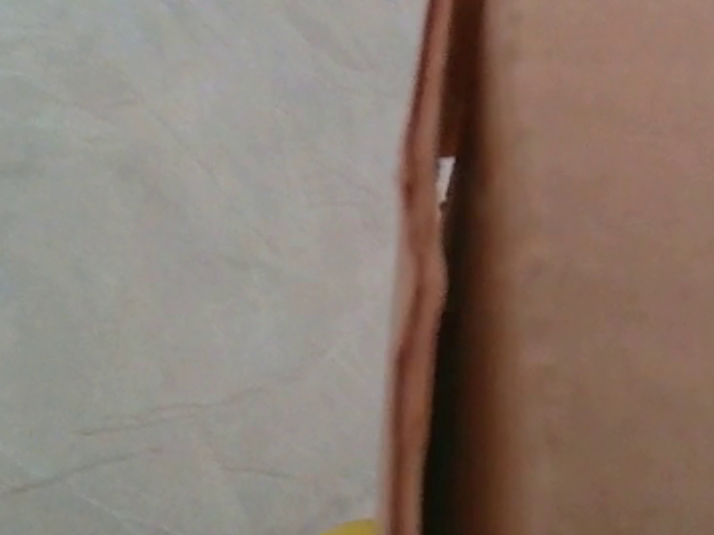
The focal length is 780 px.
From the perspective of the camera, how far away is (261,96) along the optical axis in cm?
23.4

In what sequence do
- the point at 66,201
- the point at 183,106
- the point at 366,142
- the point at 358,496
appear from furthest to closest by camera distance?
the point at 366,142 → the point at 358,496 → the point at 183,106 → the point at 66,201

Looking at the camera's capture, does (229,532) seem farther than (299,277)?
No

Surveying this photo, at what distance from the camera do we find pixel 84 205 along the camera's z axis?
17.3cm

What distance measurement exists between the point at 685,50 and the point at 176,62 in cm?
16.8

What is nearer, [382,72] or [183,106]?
[183,106]

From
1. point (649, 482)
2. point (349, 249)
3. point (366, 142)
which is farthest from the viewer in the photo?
point (366, 142)

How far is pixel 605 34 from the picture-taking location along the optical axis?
0.06m

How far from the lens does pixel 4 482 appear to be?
14.5 centimetres

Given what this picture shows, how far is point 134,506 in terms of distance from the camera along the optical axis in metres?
0.17

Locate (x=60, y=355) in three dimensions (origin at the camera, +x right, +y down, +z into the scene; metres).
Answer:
(-0.059, 0.018, 0.161)

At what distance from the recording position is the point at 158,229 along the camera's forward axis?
189 millimetres

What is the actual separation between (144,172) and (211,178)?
23mm

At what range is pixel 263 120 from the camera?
0.23 metres

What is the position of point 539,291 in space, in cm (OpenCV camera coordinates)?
(1.3, 0.2, 5.4)

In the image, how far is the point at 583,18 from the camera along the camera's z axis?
0.06 meters

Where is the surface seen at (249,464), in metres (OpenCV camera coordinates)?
(-0.027, 0.049, 0.197)

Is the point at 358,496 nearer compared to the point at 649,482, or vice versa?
the point at 649,482

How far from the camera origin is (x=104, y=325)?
0.560 ft

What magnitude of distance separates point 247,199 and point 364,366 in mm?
67

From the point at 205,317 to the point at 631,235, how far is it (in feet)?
0.50

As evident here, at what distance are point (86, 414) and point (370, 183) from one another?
0.14 m
